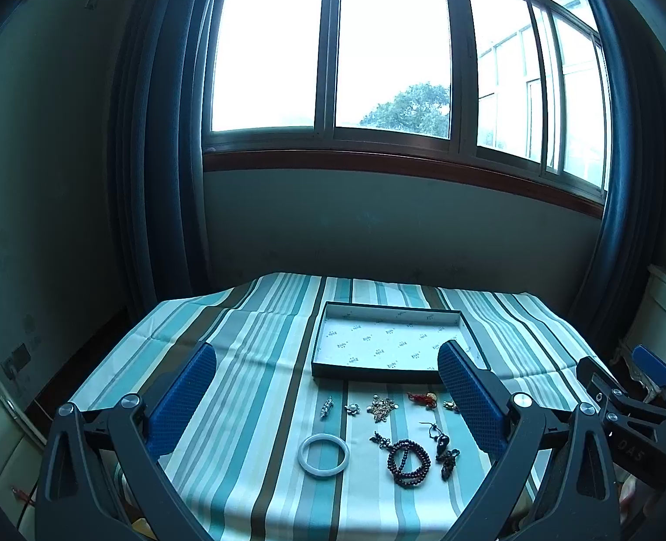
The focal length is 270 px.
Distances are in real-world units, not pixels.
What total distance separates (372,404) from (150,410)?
386mm

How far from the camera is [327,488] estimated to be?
0.25 m

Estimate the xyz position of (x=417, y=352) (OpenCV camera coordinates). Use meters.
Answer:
(0.172, 0.166, 0.508)

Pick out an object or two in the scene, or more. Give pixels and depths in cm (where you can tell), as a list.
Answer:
- small silver brooch [326, 407]: 37.5 cm
- gold brooch [382, 407]: 37.8 cm
- red tassel charm [422, 400]: 38.8 cm
- cord [444, 454]
- dark bead bracelet [408, 462]
- pale jade bangle [323, 455]

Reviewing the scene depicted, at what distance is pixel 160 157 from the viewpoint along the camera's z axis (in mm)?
704

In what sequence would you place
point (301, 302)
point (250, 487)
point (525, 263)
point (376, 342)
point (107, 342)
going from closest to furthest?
point (250, 487) → point (376, 342) → point (301, 302) → point (525, 263) → point (107, 342)

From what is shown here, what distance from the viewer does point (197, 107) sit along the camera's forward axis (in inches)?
30.44

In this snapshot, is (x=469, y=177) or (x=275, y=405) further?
(x=469, y=177)

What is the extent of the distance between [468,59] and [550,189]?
671 millimetres

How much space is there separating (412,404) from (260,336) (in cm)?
32.7

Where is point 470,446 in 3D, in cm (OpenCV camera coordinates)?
(20.7, 26.3, 29.9)

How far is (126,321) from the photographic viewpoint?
129.1 centimetres

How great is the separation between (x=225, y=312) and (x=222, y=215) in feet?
1.83

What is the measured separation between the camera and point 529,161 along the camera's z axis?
3.095 feet

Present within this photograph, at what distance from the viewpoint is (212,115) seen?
94.1cm

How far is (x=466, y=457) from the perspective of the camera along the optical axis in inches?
11.14

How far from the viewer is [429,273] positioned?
3.434 feet

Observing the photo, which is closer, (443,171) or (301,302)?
(301,302)
